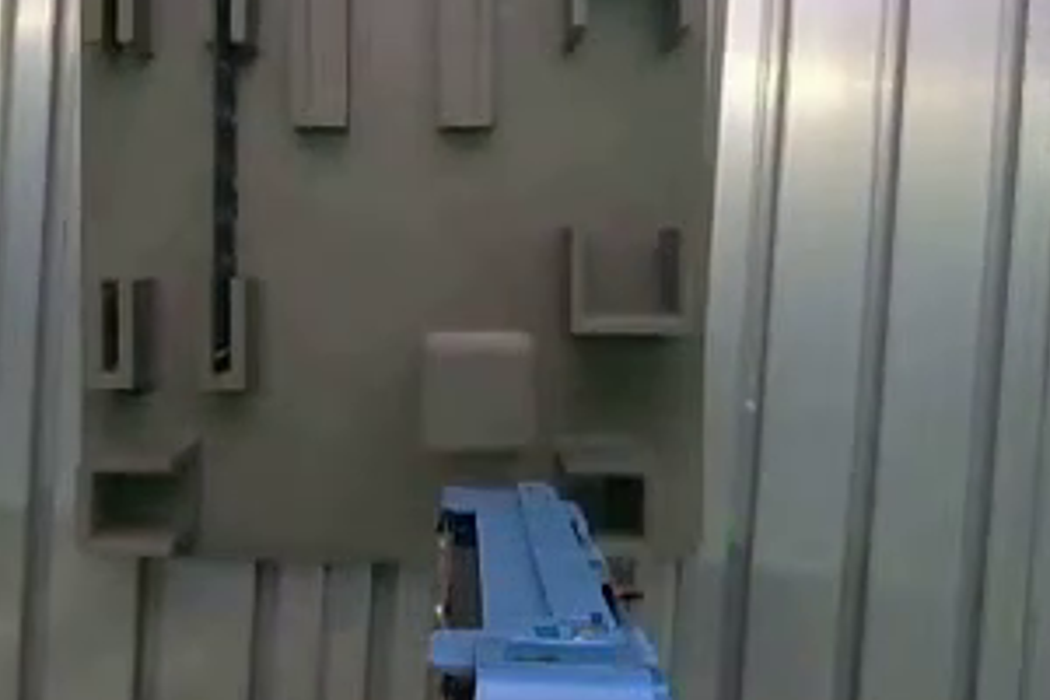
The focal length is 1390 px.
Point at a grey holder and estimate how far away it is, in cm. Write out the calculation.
Location: (397, 145)
Opposite edges: (85, 234), (705, 234)
Apparent size = 705 - 85 = 620 px
Physical size ≈ 20.6 cm
Distance from the camera = focal length × physical size / apparent size = 1390 × 20.6 / 620 = 46.2 cm
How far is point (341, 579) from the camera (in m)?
0.474
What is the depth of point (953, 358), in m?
0.468
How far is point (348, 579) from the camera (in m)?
0.473
